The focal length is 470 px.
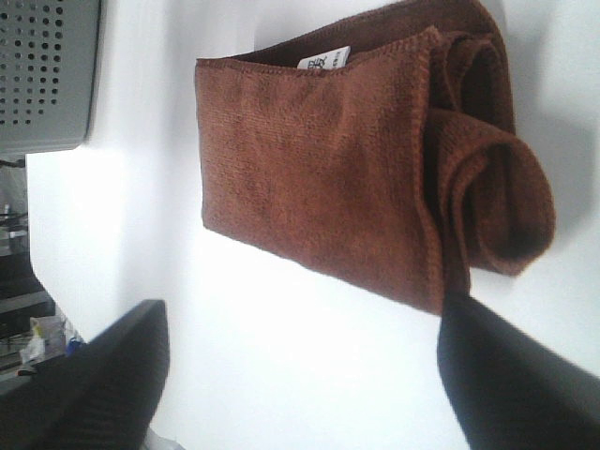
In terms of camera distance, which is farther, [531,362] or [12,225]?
[12,225]

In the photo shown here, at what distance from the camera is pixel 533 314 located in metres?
0.189

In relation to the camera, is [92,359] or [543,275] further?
[543,275]

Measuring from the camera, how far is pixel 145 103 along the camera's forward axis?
0.394m

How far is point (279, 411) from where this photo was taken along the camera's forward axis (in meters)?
0.314

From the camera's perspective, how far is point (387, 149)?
15.9 cm

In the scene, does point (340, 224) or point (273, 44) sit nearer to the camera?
point (340, 224)

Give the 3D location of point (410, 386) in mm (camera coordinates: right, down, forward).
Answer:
(55, 89, 236)

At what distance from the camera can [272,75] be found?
20.4cm

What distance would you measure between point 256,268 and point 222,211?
8.9 centimetres

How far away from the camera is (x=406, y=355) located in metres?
0.236

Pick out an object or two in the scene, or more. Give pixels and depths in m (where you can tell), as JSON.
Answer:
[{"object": "towel", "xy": [356, 160], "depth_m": 0.172}, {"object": "tag", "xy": [322, 58]}]

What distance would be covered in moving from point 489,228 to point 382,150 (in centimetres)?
4.5

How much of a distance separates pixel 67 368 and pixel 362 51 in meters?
0.179

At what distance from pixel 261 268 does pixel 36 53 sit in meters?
0.268

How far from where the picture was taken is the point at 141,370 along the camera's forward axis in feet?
0.329

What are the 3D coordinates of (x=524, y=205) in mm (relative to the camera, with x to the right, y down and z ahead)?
(75, -1, 158)

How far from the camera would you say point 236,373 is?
345mm
